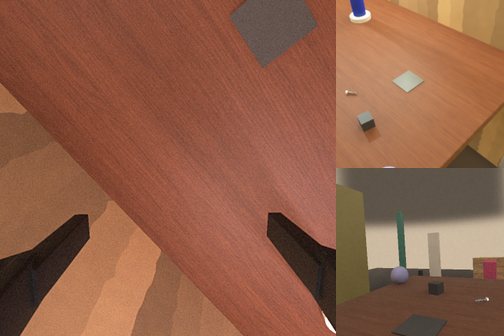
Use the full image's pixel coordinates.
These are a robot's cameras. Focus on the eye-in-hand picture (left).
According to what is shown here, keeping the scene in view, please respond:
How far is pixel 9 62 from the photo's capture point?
368 millimetres

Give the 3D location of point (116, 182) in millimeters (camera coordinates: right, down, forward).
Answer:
(-83, 23, 409)

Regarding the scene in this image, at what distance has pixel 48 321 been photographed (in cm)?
25.3

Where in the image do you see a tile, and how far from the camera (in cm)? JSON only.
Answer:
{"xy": [272, 25], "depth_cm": 27.6}

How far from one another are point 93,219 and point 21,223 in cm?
9.7

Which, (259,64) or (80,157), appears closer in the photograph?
(259,64)

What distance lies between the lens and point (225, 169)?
0.359 metres

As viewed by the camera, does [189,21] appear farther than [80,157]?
No

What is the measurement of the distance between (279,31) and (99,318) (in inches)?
15.31

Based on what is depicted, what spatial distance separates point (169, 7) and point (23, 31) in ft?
0.658

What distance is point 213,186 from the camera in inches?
14.71

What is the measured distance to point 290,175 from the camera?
13.42 inches

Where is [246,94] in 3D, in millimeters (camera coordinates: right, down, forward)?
(101, -94, 313)

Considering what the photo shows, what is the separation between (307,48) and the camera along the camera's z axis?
0.278 meters

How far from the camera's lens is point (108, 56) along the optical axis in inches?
13.16

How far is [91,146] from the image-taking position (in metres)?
0.393

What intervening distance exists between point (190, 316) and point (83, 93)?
383 millimetres

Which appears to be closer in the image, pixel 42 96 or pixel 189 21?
pixel 189 21
